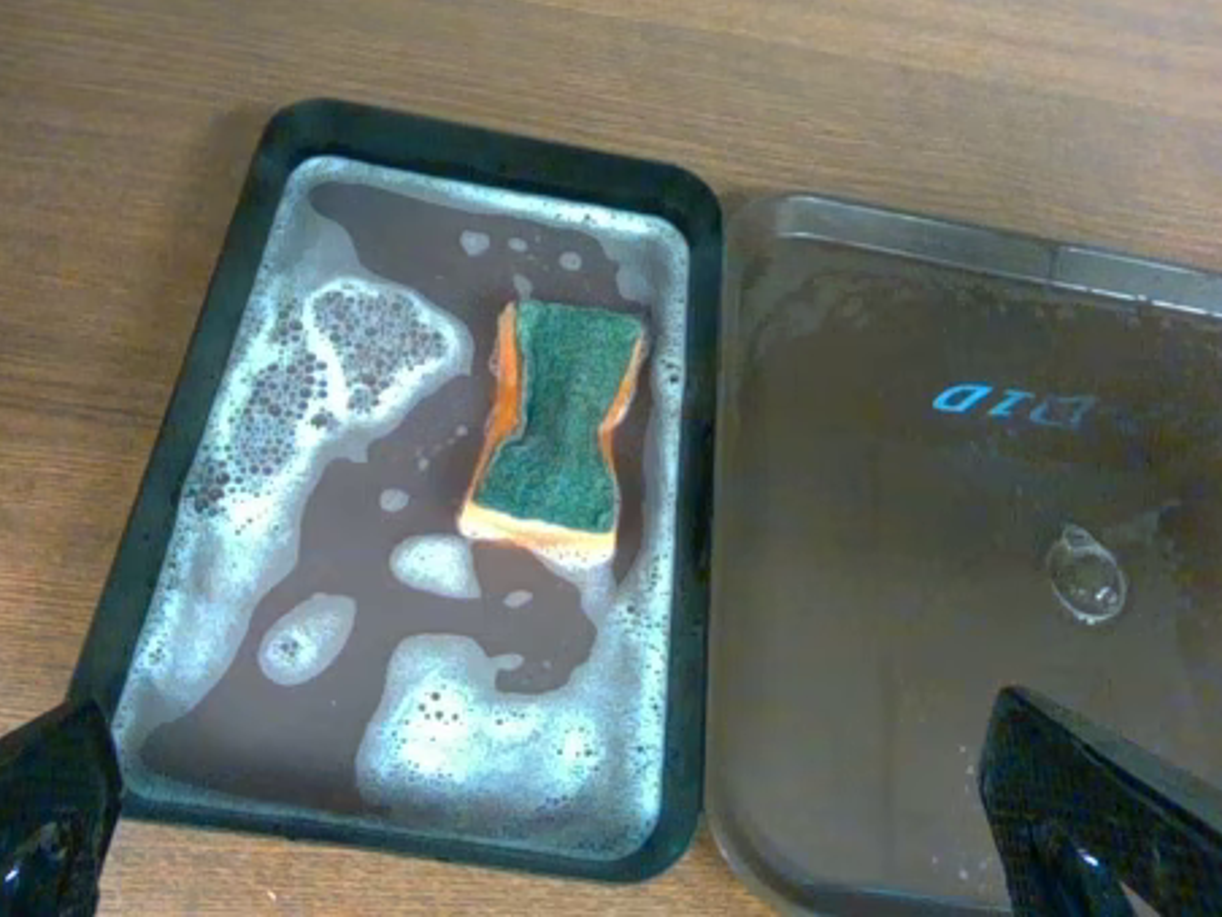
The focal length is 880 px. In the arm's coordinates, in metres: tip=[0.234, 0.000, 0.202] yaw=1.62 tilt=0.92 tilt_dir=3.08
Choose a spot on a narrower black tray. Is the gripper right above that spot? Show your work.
Narrower black tray: at (204, 580)
Where the gripper would land: (462, 823)
Gap right in the picture ≈ -0.090 m
Gap up in the picture ≈ 0.075 m
Picture right, in the arm's axes = (cos(yaw), sin(yaw)) = (cos(1.62), sin(1.62)) = (-0.049, 0.999)
Picture up, in the arm's axes = (-sin(yaw), cos(yaw)) = (-0.999, -0.049)
Move = gap right × picture right + gap up × picture up = -0.090 × (-0.049, 0.999) + 0.075 × (-0.999, -0.049) = (-0.071, -0.094) m
Target = tip + move = (0.234, 0.000) + (-0.071, -0.094) = (0.163, -0.094) m
Length of the move = √((-0.071)² + (-0.094)²) = 0.118 m
Lined up (within 0.02 m)? 0.118 ≥ 0.02, so no
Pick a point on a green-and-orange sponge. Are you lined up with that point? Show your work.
Green-and-orange sponge: at (560, 423)
Where the gripper would land: (462, 823)
Gap right in the picture ≈ 0.028 m
Gap up in the picture ≈ 0.135 m
Picture right, in the arm's axes = (cos(yaw), sin(yaw)) = (cos(1.62), sin(1.62)) = (-0.049, 0.999)
Picture up, in the arm's axes = (-sin(yaw), cos(yaw)) = (-0.999, -0.049)
Move = gap right × picture right + gap up × picture up = 0.028 × (-0.049, 0.999) + 0.135 × (-0.999, -0.049) = (-0.136, 0.021) m
Target = tip + move = (0.234, 0.000) + (-0.136, 0.021) = (0.098, 0.021) m
Length of the move = √((-0.136)² + 0.021²) = 0.138 m
Lined up (within 0.02 m)? 0.138 ≥ 0.02, so no
